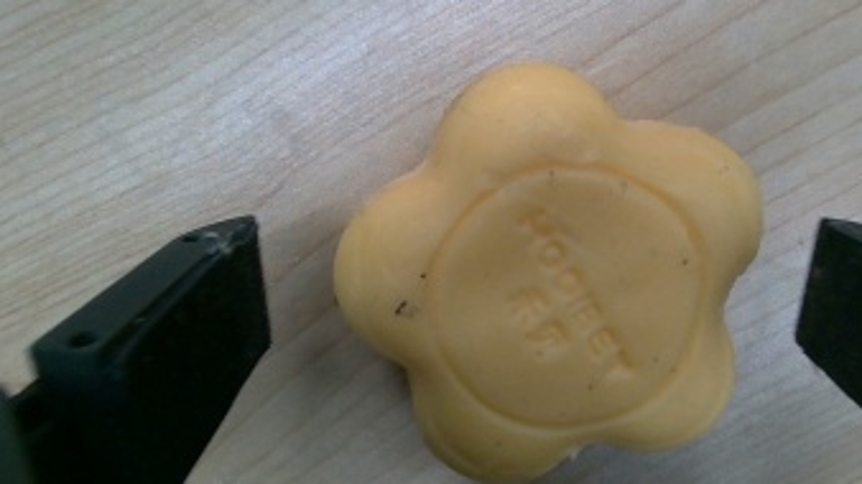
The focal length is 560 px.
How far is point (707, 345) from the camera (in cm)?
8.1
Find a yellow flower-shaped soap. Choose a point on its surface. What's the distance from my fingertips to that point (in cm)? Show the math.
Where the fingertips would meet: pixel (524, 239), depth ≈ 11.2 cm
Yellow flower-shaped soap: pixel (539, 261), depth ≈ 7.8 cm
Forward = object depth - fingertip depth = 7.8 - 11.2 = -3.4 cm
Right of the fingertips ≈ -0.1 cm
Down from the fingertips ≈ 0.2 cm
Distance = √(forward² + right² + down²) = √((-3.4)² + (-0.1)² + 0.2²) = 3.4 cm
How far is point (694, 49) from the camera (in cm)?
10.4
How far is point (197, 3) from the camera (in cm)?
10.2
